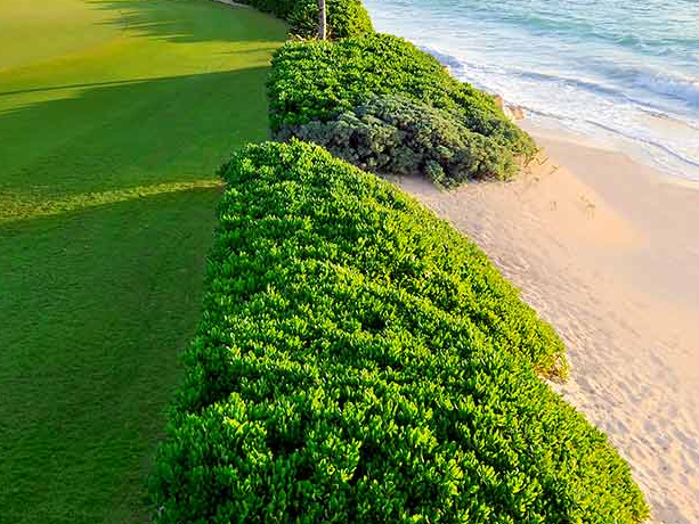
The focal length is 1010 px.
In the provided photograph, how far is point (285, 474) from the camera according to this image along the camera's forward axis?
277 inches

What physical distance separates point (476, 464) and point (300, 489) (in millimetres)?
1356

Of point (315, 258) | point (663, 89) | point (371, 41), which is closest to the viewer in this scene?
point (315, 258)

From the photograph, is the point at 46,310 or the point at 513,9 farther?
the point at 513,9

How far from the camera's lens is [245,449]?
23.5 ft

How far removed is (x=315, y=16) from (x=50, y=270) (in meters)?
17.5

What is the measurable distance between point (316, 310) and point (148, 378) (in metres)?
1.91

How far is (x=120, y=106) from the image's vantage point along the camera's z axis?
20652mm

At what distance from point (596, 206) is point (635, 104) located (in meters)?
12.0

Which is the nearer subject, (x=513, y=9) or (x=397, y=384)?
(x=397, y=384)

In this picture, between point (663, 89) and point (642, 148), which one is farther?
point (663, 89)

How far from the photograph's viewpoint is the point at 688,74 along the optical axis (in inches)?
1313

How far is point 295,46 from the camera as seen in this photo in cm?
2194

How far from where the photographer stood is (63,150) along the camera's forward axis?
17.6 metres

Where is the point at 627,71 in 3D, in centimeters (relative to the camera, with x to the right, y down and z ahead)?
(973, -668, 3417)

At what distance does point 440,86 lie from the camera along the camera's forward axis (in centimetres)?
2028

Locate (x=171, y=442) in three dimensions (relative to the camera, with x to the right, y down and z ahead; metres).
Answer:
(-1.26, 1.27, 7.43)

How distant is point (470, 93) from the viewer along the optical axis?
20.7 metres

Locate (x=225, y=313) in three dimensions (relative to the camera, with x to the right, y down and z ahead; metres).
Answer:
(-1.11, 0.45, 9.25)

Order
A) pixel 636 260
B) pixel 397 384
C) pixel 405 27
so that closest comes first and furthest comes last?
pixel 397 384
pixel 636 260
pixel 405 27

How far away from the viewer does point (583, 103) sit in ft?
98.1

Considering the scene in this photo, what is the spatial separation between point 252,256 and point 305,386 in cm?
290

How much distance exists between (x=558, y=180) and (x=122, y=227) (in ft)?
29.7
